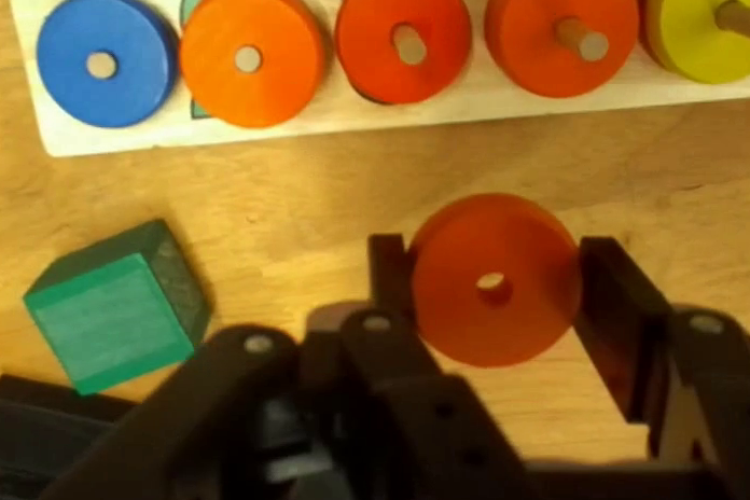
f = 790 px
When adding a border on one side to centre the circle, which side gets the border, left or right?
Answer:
right
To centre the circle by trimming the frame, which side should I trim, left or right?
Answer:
left
